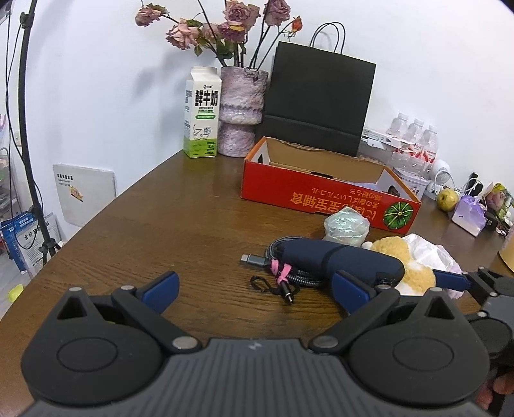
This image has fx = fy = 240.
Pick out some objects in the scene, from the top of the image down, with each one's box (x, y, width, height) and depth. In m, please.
1. pink artificial flower: [264, 0, 26, 26]; 0.370 m
2. pink artificial flower: [223, 0, 37, 32]; 0.363 m
3. pink artificial flower: [166, 19, 33, 31]; 0.381 m
4. pink artificial flower: [218, 22, 27, 21]; 0.407 m
5. pink artificial flower: [200, 23, 20, 19]; 0.488 m
6. black paper bag: [257, 42, 119, 114]; 0.527 m
7. milk carton: [183, 66, 38, 92]; 0.502 m
8. purple flower vase: [217, 66, 51, 91]; 0.527 m
9. plastic water bottle: [386, 113, 22, 25]; 0.601 m
10. plastic water bottle: [402, 119, 23, 39]; 0.591 m
11. plastic water bottle: [423, 125, 16, 39]; 0.588 m
12. red cardboard box: [241, 137, 180, 97]; 0.384 m
13. yellow pear: [437, 188, 23, 24]; 0.528 m
14. yellow plush toy: [367, 236, 69, 59]; 0.206 m
15. black braided cable: [264, 236, 63, 52]; 0.248 m

